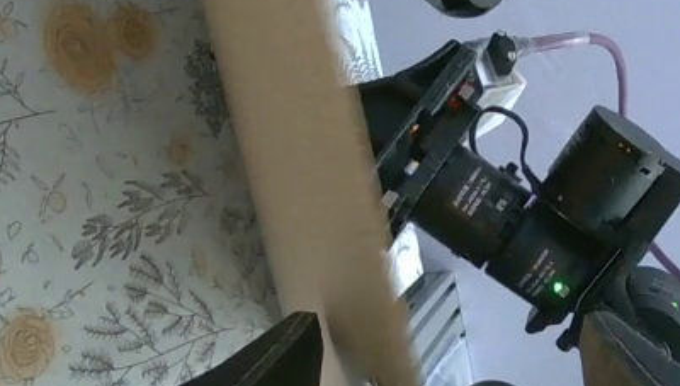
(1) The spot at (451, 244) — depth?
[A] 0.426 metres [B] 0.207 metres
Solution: [A]
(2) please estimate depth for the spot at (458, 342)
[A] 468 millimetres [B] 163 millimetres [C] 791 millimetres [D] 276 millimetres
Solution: [C]
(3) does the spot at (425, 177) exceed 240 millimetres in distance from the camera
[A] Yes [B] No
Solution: [A]
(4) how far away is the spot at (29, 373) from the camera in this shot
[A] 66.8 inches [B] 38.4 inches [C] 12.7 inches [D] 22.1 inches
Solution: [C]
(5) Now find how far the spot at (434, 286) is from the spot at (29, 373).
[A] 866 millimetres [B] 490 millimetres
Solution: [B]
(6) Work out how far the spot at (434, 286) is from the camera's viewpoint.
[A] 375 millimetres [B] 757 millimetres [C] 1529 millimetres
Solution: [B]
